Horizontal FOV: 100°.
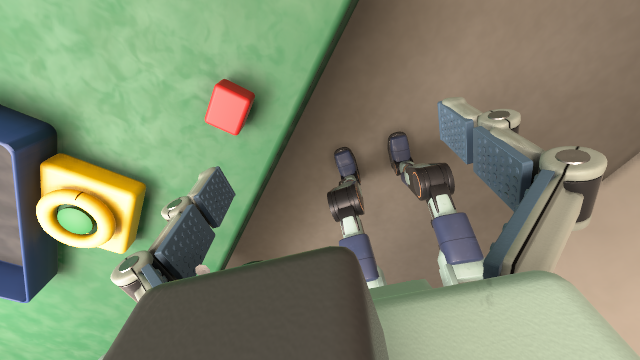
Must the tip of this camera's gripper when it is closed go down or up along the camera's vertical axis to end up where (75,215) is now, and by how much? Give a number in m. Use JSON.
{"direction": "down", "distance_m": 0.074}

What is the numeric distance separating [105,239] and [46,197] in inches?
4.01

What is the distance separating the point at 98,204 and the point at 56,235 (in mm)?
98

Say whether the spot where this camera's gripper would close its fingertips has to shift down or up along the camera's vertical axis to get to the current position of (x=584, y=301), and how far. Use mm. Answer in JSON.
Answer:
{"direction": "down", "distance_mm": 35}

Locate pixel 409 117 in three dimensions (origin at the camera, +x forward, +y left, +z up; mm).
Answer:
(1158, -384, 268)

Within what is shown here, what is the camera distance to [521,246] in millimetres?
68

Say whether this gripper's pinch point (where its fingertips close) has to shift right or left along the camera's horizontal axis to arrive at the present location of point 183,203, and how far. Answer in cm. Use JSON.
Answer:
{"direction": "left", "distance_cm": 7.7}

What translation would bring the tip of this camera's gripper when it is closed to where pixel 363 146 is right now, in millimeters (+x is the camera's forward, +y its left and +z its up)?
(1061, -194, 135)

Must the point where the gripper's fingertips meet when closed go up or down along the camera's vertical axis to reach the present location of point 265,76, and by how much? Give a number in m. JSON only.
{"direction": "up", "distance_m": 0.129}

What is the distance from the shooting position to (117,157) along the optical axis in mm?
450

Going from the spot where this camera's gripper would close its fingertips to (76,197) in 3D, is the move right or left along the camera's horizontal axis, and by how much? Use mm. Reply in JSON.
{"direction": "left", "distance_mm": 379}

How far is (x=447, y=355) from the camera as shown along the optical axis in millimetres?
39

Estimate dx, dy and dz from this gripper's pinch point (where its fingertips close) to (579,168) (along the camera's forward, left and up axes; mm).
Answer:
(-90, -74, -14)

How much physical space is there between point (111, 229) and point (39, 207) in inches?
4.00

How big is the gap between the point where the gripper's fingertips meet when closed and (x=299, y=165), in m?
1.120

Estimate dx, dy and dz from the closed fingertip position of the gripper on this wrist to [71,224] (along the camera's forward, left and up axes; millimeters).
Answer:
(267, 407, -90)

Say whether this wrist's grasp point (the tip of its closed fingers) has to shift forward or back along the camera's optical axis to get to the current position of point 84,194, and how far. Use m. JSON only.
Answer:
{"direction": "forward", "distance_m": 0.251}

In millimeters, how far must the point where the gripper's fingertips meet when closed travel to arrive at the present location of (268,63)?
257

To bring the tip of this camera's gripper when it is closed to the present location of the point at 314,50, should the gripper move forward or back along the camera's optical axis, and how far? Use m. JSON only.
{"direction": "forward", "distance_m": 0.192}

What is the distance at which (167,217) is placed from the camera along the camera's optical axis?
141mm
